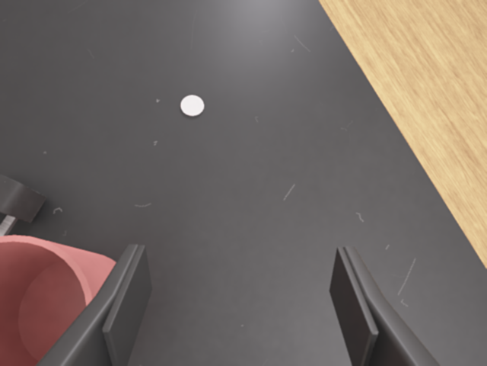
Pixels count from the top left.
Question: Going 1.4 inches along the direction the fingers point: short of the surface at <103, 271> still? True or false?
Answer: True

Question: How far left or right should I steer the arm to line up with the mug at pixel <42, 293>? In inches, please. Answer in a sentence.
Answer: Seen from the wrist camera, the mug at pixel <42, 293> is offset from the fingertips by 5.8 inches left.

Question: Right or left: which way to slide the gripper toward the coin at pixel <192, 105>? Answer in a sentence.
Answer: Compared with the jaws, the coin at pixel <192, 105> is off to the left.

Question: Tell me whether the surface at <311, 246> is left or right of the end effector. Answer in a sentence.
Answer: For alignment with the surface at <311, 246>, the direction of travel is right.

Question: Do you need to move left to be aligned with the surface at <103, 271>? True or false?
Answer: True

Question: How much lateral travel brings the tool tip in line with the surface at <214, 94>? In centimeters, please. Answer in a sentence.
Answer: The arm's lateral step to align the jaws with the surface at <214, 94> is 2.6 centimeters left.

